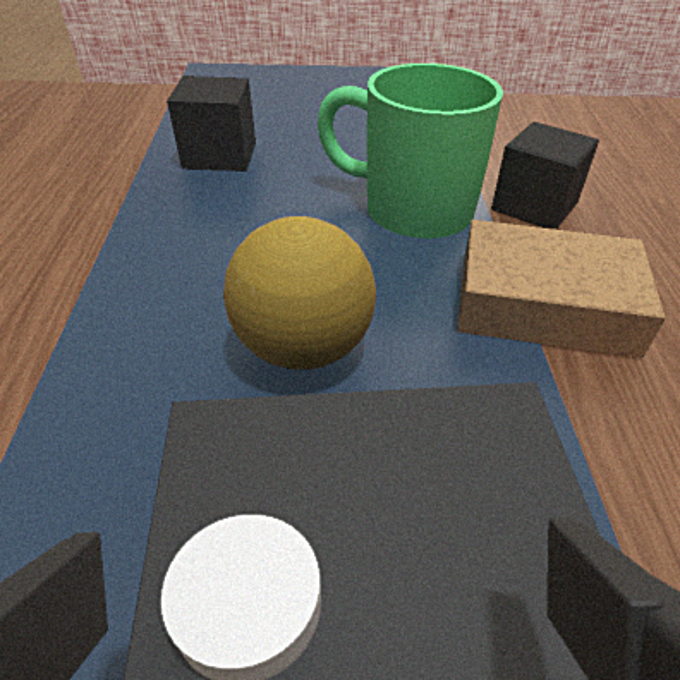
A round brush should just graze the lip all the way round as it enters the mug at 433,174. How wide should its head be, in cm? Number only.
7

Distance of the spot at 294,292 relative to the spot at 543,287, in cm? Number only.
13

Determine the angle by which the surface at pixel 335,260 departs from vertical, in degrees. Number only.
54

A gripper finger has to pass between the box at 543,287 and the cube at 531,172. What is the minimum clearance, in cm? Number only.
4

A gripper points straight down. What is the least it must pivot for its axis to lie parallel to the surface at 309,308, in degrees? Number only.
28

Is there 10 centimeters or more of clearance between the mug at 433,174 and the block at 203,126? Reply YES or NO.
NO.

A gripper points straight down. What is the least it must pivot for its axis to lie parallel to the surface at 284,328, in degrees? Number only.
14

